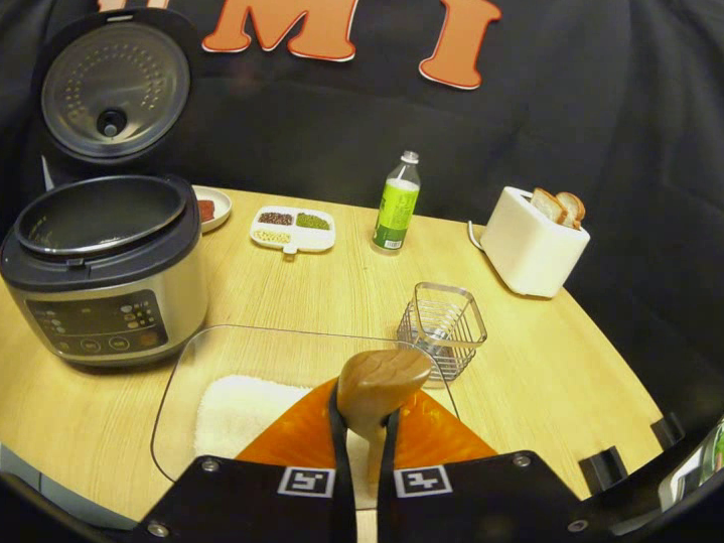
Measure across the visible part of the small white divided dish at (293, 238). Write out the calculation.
Physical size ~ 15.8 cm
Edges: (251, 227), (334, 234)
Size in pixels = sqrt((334 - 251)**2 + (234 - 227)**2) = 83 px
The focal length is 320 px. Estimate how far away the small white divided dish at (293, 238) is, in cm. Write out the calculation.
Depth = focal length * physical size / size in pixels = 320 * 15.8 / 83 = 60.9 cm
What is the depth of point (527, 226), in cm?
51.1
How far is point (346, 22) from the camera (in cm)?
55.7
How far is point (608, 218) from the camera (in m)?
0.74
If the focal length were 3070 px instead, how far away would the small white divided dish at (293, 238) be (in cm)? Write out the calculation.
Depth = focal length * physical size / size in pixels = 3070 * 15.8 / 83 = 584.4 cm
